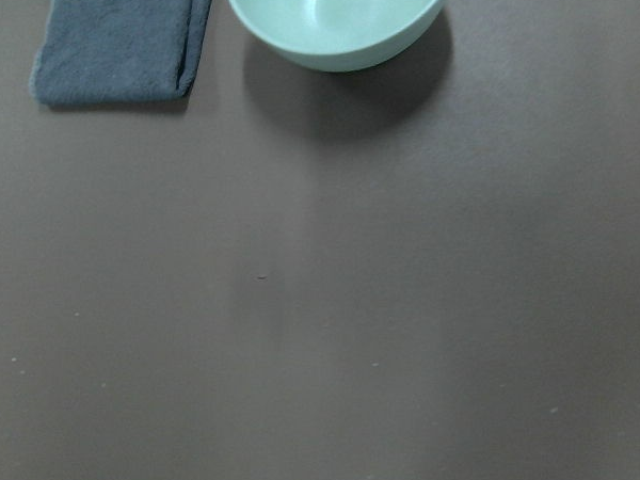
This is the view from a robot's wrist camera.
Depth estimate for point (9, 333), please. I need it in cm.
About 33.6cm.
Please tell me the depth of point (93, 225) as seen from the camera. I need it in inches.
Estimated at 13.3in.
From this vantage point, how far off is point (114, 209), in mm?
It's 335mm away.
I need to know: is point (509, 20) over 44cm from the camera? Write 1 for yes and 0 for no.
0
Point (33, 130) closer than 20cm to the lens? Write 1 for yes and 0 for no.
0
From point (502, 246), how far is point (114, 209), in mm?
Straight line: 250mm.
